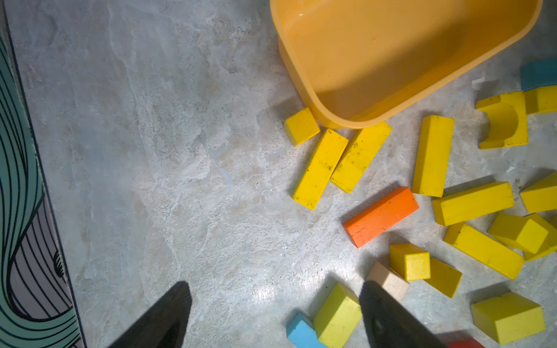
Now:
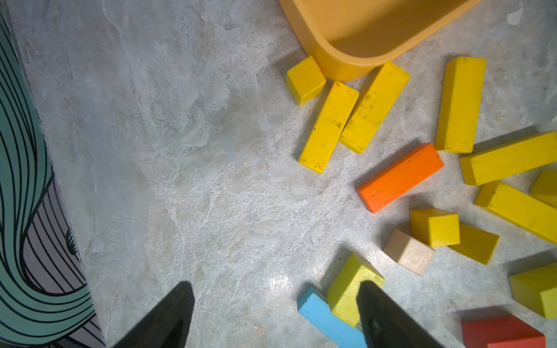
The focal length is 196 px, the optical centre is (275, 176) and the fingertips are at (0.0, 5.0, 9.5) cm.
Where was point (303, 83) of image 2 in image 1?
[300, 131]
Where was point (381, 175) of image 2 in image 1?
[365, 213]
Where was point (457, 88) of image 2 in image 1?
[431, 142]
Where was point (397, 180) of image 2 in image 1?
[379, 219]
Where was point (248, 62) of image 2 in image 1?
[249, 104]
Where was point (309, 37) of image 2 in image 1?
[304, 92]
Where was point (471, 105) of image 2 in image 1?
[441, 157]
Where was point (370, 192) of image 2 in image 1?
[355, 229]
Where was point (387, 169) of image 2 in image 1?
[370, 208]
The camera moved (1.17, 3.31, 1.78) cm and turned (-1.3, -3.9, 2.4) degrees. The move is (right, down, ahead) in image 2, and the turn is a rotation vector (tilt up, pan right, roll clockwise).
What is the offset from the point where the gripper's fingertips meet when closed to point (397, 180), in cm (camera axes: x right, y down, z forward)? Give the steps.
Same point in image 1: (379, 219)
Lens distortion: small, but non-square pixels can throw off triangulation
Depth ≈ 20.8 cm
Right of the camera = (x − centre x) × depth ÷ focal length = (397 − 275) × 20.8 ÷ 196 = 12.9 cm
Down from the camera = (y − centre y) × depth ÷ focal length = (180 − 176) × 20.8 ÷ 196 = 0.4 cm
From the fingertips = (right, down, depth) − fingertips = (12.9, 0.4, 20.8) − (0.0, 5.0, 9.5) = (12.9, -4.6, 11.3) cm
Between the fingers? no
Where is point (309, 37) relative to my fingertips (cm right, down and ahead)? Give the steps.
Same point in image 1: (304, 92)
Lens distortion: small
With the camera's turn undone = (304, 92) rotated by (1.3, 3.9, -2.4) degrees = (314, 84)
Shift in y = 84 − 37 = 47 px
Pixels from centre = 84 − 176 = -92 px
Depth = (focal length × move down − pixels from centre × move ahead) ÷ shift = (196 × 3.31 − (-92) × 1.78) ÷ 47 = (648.76 − (-163.76)) ÷ 47 = 812.52 ÷ 47 = 17.3 cm
Right of the camera ≈ 3.0 cm
Down from the camera ≈ -11.5 cm
From the fingertips = (right, down, depth) − fingertips = (3.0, -11.5, 17.3) − (0.0, 5.0, 9.5) = (3.0, -16.5, 7.8) cm
Between the fingers? no
